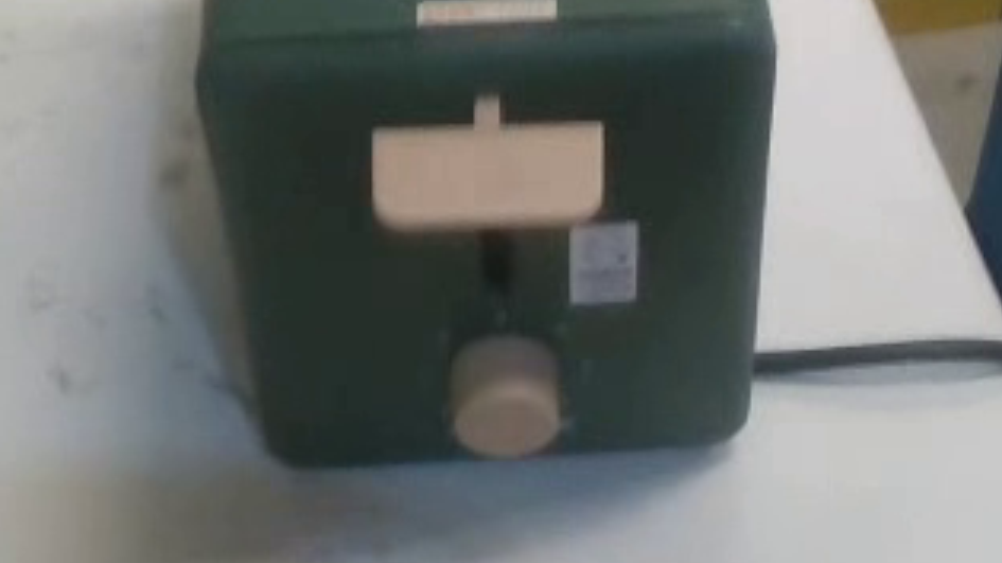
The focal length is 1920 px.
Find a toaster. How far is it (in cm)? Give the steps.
Location: (481, 93)
Opposite edges: (198, 57), (774, 57)
Span in the image = 774 - 198 = 576 px
Physical span: about 12.4 cm
Distance from the camera = focal length * physical span / span in the image = 1920 * 12.4 / 576 = 41.3 cm
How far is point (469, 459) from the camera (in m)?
0.534
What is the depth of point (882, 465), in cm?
52.9
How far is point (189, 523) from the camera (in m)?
0.525
